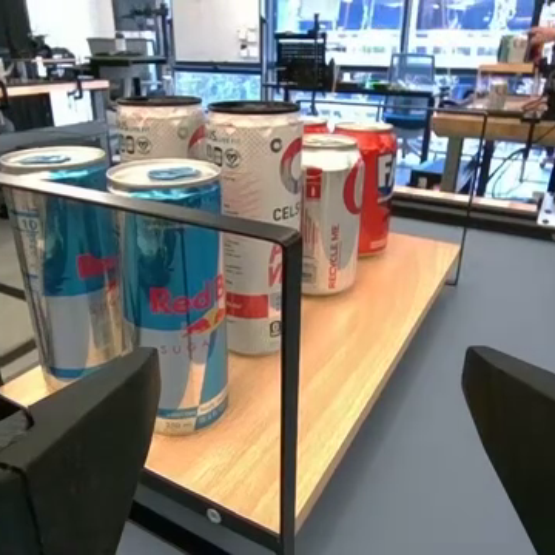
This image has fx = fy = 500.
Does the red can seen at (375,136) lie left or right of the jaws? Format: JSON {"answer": "right"}
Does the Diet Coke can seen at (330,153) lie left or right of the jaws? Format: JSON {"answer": "right"}
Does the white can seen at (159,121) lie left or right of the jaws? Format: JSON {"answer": "left"}
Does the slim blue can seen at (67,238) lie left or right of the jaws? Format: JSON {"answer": "left"}
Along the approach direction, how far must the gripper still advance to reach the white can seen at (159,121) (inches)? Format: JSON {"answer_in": 8.5}
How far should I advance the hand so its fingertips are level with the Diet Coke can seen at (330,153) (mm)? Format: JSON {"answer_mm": 285}
